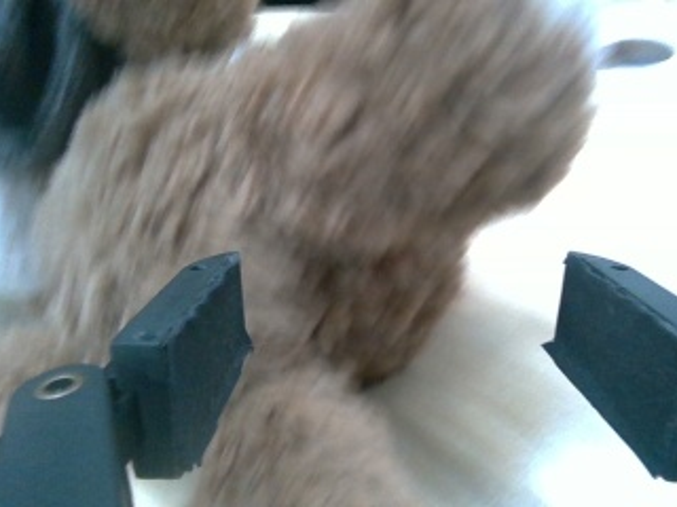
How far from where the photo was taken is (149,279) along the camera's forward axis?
5.32 inches

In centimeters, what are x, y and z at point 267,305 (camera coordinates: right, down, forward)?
(-2.0, 1.5, 13.1)

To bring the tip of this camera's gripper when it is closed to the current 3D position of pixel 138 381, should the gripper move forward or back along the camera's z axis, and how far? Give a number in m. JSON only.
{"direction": "back", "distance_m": 0.040}

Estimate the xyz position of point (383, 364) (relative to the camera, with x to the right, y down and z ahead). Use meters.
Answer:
(0.017, 0.041, 0.169)

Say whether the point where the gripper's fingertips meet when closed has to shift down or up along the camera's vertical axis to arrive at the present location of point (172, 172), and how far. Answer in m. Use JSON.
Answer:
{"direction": "up", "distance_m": 0.028}

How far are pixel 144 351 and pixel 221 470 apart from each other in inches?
1.90

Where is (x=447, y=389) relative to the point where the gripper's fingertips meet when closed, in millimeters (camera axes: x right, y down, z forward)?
(27, 45, 60)

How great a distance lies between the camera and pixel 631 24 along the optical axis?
0.34m

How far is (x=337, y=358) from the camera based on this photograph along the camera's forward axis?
158mm

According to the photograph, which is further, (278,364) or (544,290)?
(544,290)

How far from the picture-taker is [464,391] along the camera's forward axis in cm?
17.0

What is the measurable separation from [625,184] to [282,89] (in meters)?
0.19

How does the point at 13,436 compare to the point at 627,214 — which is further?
the point at 627,214

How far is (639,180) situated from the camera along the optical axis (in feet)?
0.72

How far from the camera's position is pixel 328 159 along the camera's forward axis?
10.2 cm

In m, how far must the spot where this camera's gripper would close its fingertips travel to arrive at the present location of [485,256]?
0.12

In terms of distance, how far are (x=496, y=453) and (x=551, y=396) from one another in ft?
0.10

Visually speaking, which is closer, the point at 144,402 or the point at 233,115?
the point at 144,402

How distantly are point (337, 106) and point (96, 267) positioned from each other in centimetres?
9.2

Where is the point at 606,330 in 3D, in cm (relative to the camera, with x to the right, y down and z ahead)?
(4.9, 1.4, 8.1)

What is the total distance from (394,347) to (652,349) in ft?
0.33

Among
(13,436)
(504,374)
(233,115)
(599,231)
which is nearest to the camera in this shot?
(13,436)

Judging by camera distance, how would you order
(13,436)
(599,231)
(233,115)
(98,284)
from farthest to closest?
(599,231) > (98,284) > (233,115) > (13,436)

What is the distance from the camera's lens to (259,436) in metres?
0.11

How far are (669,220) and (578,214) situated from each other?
3.8cm

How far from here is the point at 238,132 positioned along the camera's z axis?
0.11m

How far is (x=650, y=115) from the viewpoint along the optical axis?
25.3cm
